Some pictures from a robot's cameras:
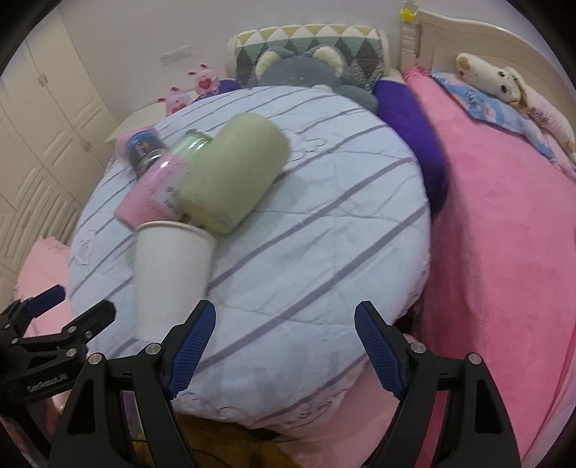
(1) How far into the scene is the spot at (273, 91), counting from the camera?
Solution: 0.359 meters
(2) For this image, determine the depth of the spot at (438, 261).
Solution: 0.468 meters
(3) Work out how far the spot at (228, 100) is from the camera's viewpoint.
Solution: 0.370 meters
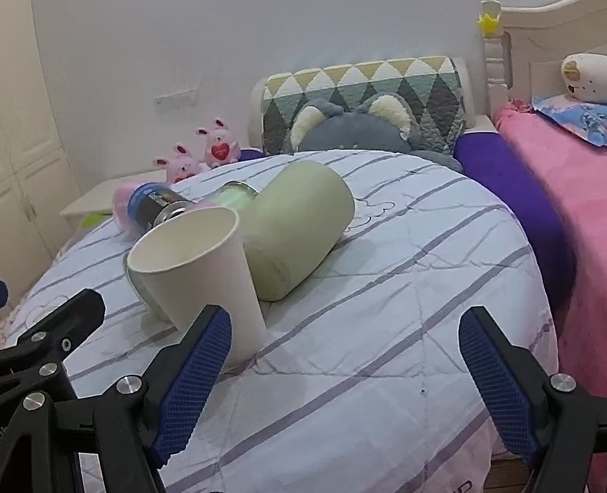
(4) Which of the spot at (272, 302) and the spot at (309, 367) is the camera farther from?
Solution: the spot at (272, 302)
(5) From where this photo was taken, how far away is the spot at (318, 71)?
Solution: 1.148 meters
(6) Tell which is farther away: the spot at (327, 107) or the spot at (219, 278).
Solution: the spot at (327, 107)
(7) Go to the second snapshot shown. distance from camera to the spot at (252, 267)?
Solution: 0.256 meters
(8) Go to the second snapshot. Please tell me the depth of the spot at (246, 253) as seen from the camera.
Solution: 0.249 meters
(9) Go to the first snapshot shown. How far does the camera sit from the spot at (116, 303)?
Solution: 0.193 meters
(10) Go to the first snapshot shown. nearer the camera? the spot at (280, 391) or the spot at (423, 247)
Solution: the spot at (280, 391)
